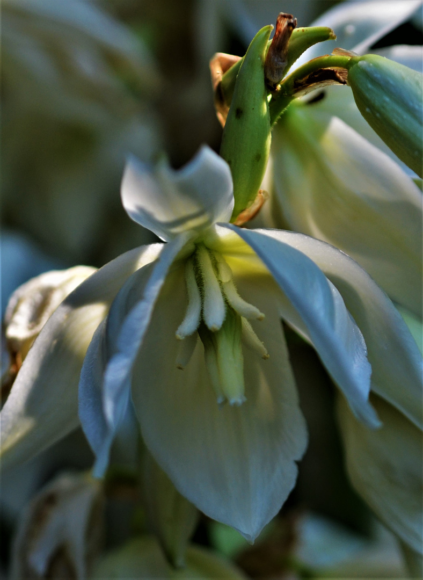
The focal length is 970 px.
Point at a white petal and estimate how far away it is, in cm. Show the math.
Location: (213, 435)
Opposite edges: (162, 291), (267, 521)
Size in pixels = √((267 - 162)² + (521 - 291)²) = 253 px
True size ≈ 3.9 cm
Depth = focal length · true size / size in pixels = 970 · 3.9 / 253 = 15.0 cm
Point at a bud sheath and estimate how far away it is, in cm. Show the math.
Location: (248, 126)
Opposite edges: (234, 218), (262, 29)
Size in pixels = √((262 - 234)² + (218 - 29)²) = 191 px
True size ≈ 2.8 cm
Depth = focal length · true size / size in pixels = 970 · 2.8 / 191 = 14.2 cm
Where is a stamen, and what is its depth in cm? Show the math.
Location: (211, 291)
Opposite edges: (202, 244), (217, 330)
Size in pixels = √((217 - 202)² + (330 - 244)²) = 87 px
True size ≈ 1.3 cm
Depth = focal length · true size / size in pixels = 970 · 1.3 / 87 = 14.5 cm
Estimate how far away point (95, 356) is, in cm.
13.5
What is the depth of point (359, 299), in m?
0.14
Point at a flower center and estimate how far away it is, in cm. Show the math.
Location: (218, 324)
Opposite edges: (202, 244), (233, 404)
Size in pixels = √((233 - 202)² + (404 - 244)²) = 163 px
True size ≈ 2.4 cm
Depth = focal length · true size / size in pixels = 970 · 2.4 / 163 = 14.3 cm
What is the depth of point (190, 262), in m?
0.15
